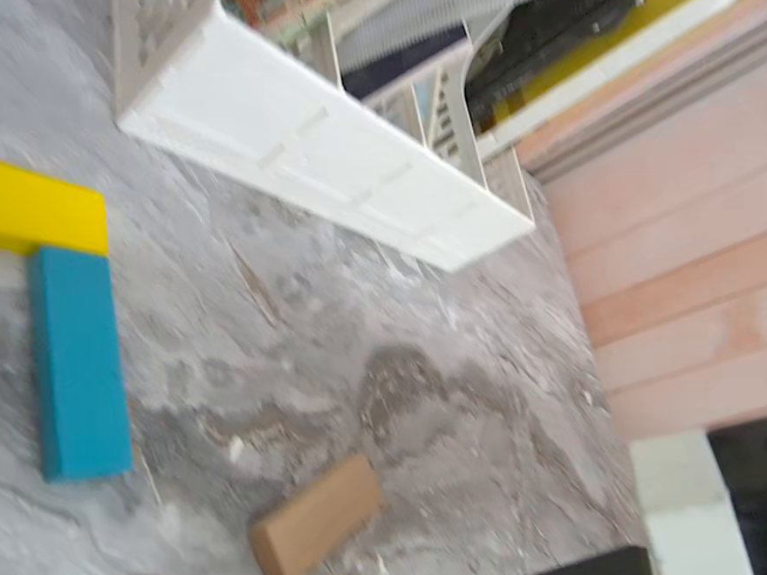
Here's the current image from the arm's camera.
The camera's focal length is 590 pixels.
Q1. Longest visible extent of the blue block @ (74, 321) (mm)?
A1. 89 mm

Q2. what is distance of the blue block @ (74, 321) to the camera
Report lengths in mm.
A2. 240 mm

